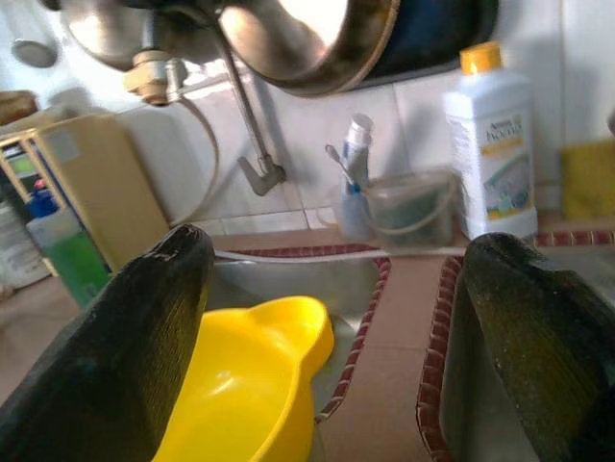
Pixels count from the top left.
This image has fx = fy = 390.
Prompt: What is the depth value of pixel <88, 197> in millimeters?
Response: ~648 millimetres.

Prompt: Tell me the distance from the viewpoint to pixel <265, 52>. Give it in millimeters.
Response: ~511 millimetres.

Prompt: From the camera, how far is pixel <459, 185> in millimeters?
Response: ~479 millimetres.

Prompt: Distance from camera to pixel <329, 36>: does it exceed 600 millimetres?
Response: Nope.

Prompt: Please compare pixel <336, 115> and pixel <177, 256> and say which is nearer to the camera.
Response: Pixel <177, 256>.

Prompt: Camera-to-pixel <240, 223> range in millimeters?
Response: ~754 millimetres.

Prompt: Calculate the distance from pixel <336, 115> to pixel <177, 256>. Give it in millimeters.
Response: ~530 millimetres.

